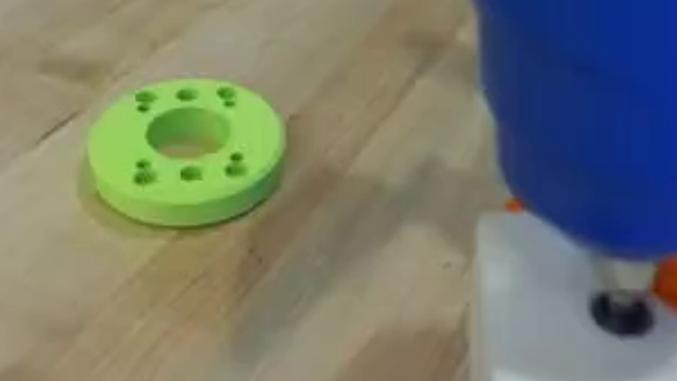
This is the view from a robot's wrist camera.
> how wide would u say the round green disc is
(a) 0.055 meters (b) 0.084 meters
(b)
